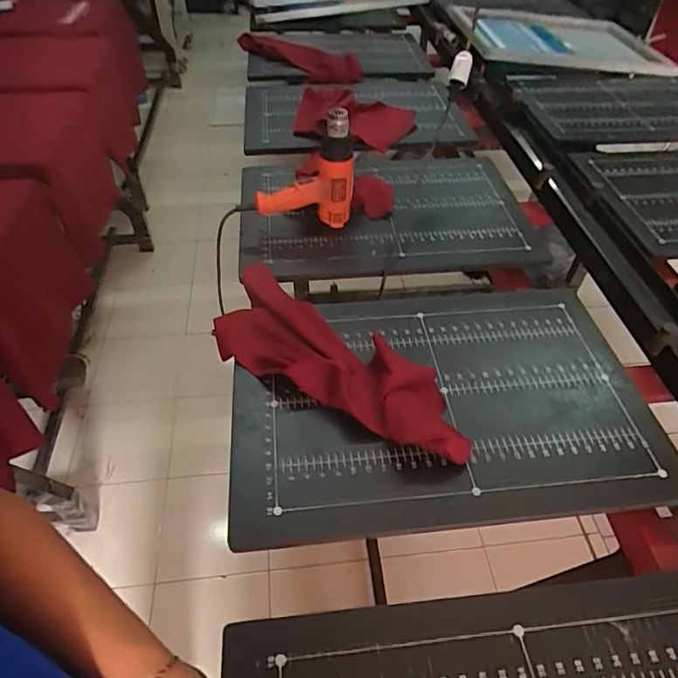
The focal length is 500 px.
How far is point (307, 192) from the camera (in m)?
0.897
